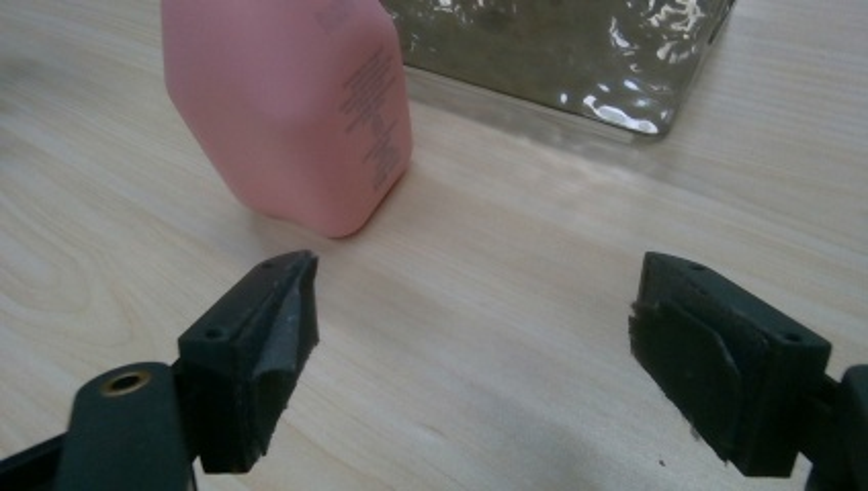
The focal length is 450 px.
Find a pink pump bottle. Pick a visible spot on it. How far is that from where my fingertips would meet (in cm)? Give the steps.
Where the fingertips would meet: pixel (468, 271), depth ≈ 11.2 cm
Pink pump bottle: pixel (285, 68), depth ≈ 13.0 cm
Ahead = object depth - fingertip depth = 13.0 - 11.2 = 1.8 cm
Right of the fingertips ≈ -5.2 cm
Down from the fingertips ≈ -5.8 cm
Straight-line distance = √(ahead² + right² + down²) = √(1.8² + (-5.2)² + (-5.8)²) = 8.0 cm
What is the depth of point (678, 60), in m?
0.19
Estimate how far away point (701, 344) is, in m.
0.08
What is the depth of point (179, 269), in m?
0.19
